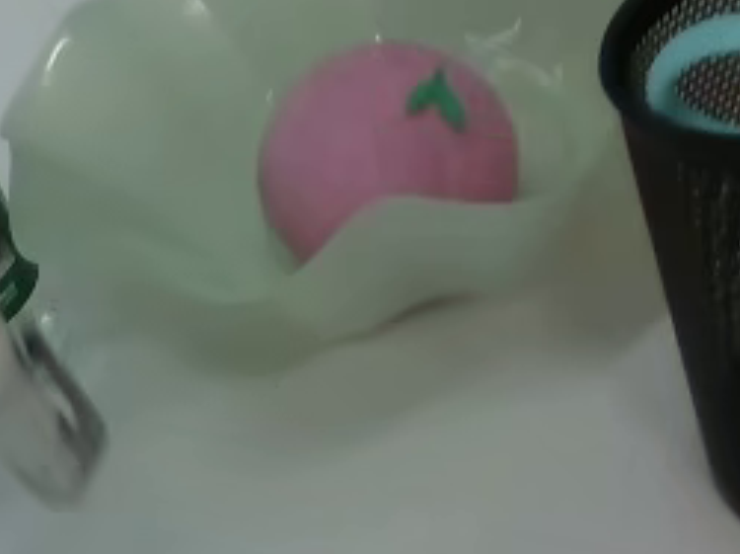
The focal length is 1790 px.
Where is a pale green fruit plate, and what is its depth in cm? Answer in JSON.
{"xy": [164, 105], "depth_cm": 54.2}
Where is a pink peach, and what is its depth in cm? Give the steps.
Pixel: (386, 158)
Opposite edges: (260, 174), (502, 104)
Size in the image = sqrt((502 - 260)**2 + (174 - 104)**2) = 252 px
Physical size ~ 6.3 cm
Depth = focal length * physical size / size in the image = 1790 * 6.3 / 252 = 44.8 cm
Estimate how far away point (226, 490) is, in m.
0.442
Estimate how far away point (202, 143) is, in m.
0.542
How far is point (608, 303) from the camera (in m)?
0.441
